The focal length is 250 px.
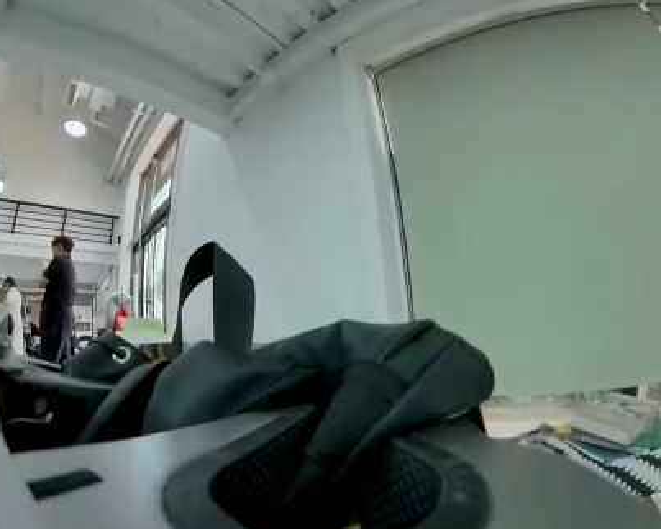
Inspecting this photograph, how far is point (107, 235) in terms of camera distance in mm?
6055

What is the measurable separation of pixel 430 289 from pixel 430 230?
339mm

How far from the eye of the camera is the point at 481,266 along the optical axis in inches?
46.48

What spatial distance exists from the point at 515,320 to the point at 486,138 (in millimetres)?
1025

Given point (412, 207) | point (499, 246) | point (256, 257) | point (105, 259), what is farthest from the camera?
point (105, 259)

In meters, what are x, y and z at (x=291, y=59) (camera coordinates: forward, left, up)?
(1.800, 0.326, 1.770)

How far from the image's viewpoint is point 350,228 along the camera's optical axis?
4.721 feet

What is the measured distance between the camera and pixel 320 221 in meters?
1.573

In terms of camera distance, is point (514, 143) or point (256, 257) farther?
point (256, 257)

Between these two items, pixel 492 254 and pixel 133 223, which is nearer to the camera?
pixel 492 254

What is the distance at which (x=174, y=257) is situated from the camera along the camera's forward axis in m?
2.851

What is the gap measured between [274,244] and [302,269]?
0.344 m

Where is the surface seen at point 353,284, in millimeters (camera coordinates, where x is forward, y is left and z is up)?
(1340, -126, -107)

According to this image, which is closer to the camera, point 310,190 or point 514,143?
point 514,143

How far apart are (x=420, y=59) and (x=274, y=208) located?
159.0cm

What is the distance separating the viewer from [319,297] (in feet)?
4.796

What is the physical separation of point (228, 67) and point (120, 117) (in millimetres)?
5791

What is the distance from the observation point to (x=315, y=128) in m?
1.721

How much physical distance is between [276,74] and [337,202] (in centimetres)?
146.5

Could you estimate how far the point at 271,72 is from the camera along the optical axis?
190.9 cm

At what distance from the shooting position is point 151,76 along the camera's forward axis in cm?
160.3

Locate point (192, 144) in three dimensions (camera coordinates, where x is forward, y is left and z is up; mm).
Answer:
(2983, 1870, 1667)

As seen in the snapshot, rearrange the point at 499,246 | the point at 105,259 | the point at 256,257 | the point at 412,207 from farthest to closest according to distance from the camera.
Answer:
the point at 105,259 > the point at 256,257 > the point at 412,207 > the point at 499,246
